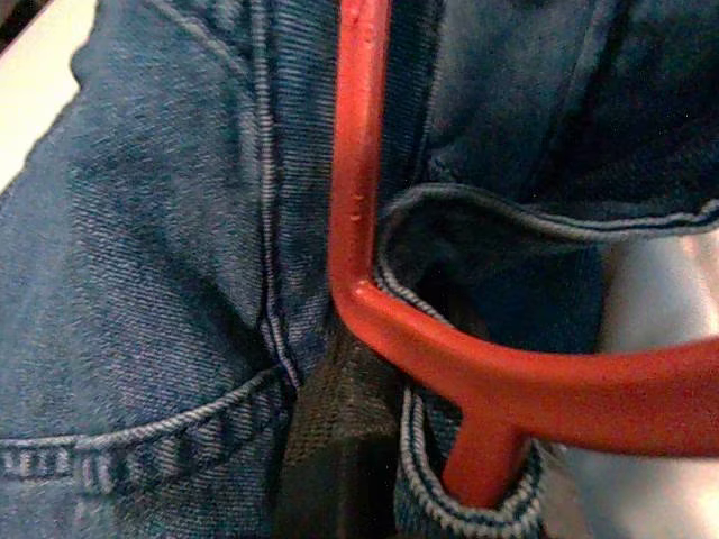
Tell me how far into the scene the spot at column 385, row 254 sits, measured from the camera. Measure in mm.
74 mm

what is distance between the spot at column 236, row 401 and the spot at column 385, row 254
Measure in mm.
37 mm

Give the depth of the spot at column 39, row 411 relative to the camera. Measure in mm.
86 mm

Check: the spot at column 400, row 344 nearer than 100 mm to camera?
yes

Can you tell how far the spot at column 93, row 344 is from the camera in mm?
80 mm

